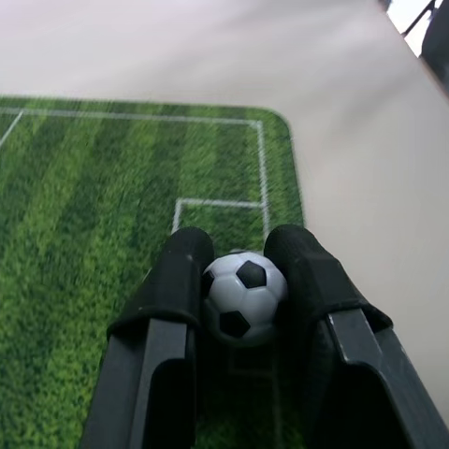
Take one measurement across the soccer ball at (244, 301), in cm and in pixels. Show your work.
Physical size ~ 2.0 cm
Edge pixels: (244, 253), (244, 346)
Size in pixels = 346 - 253 = 93 px
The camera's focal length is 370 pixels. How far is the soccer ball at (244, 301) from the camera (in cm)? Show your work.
Depth = focal length * physical size / size in pixels = 370 * 2.0 / 93 = 8.0 cm
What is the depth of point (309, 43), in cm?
23.4
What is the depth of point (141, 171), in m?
0.147
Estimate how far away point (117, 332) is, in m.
0.062
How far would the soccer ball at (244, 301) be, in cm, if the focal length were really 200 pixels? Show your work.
Depth = focal length * physical size / size in pixels = 200 * 2.0 / 93 = 4.3 cm
